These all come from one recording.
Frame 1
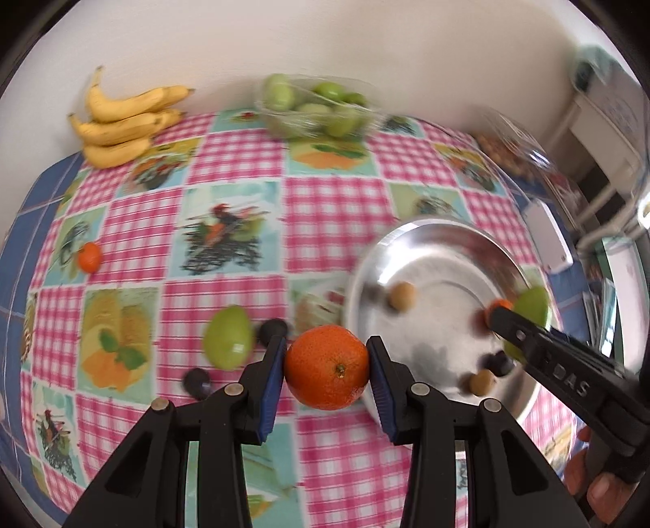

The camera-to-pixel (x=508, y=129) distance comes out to thirty centimetres.
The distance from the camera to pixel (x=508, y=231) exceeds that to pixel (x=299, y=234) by five centimetres.
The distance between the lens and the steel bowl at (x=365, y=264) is twenty centimetres.
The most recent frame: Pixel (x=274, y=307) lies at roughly twenty-one centimetres from the camera.
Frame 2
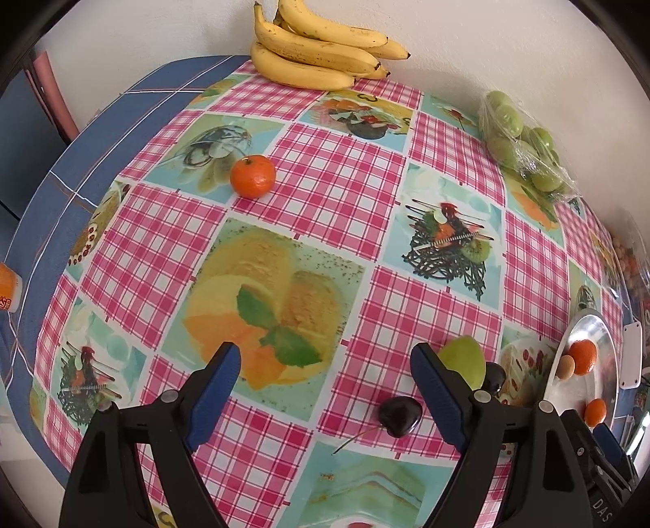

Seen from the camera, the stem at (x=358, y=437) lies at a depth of fourteen centimetres.
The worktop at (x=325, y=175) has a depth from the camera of twenty centimetres.
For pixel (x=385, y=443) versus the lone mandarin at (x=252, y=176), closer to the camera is pixel (x=385, y=443).
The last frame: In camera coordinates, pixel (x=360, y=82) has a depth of twenty-eight centimetres.
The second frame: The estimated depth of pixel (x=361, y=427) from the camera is fourteen centimetres.
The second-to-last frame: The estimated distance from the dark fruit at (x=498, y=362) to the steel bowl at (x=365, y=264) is seventeen centimetres.
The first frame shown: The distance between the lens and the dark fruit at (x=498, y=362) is nineteen centimetres.
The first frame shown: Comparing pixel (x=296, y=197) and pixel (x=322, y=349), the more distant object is pixel (x=296, y=197).
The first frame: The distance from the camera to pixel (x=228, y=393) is eight centimetres.
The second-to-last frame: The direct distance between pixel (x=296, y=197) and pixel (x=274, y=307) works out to thirteen centimetres.
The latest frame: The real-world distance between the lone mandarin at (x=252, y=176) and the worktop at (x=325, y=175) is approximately seven centimetres.
